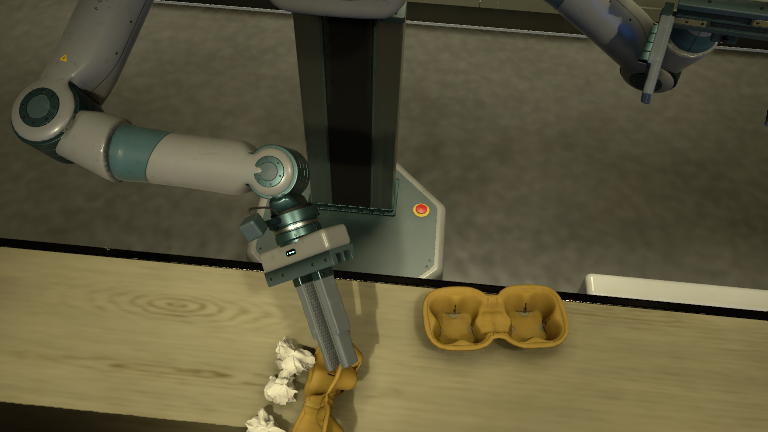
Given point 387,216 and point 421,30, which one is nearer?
point 387,216

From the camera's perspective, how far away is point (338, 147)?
5.526 ft

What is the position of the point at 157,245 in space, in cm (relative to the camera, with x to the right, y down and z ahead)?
(-73.2, 9.5, 211.2)

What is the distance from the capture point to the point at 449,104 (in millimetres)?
2543

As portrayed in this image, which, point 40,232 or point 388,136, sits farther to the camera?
point 40,232

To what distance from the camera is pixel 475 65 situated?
2686 millimetres

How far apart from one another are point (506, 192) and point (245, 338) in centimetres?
148.7

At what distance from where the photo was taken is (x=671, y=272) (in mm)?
2102

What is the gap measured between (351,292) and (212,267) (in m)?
0.225

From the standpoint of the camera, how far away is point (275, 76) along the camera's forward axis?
8.574 ft

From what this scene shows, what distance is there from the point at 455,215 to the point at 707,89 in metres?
1.248

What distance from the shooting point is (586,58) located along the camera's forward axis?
2.731m

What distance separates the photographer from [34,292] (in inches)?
39.41

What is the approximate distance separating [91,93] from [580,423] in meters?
0.836

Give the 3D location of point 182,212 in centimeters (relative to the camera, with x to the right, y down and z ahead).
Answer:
(-67.7, -1.2, 219.5)

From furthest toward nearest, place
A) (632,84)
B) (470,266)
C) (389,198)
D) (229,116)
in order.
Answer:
(229,116)
(470,266)
(389,198)
(632,84)

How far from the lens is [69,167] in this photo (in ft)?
7.546

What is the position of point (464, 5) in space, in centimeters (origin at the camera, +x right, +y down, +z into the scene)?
(32.9, -86.0, 267.0)

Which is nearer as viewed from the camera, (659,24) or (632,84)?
(659,24)

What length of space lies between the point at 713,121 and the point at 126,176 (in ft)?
7.630

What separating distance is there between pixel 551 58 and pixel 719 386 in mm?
2012

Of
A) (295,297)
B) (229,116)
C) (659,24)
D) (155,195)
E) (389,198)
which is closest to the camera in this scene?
(659,24)

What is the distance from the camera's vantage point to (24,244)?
1.053 m
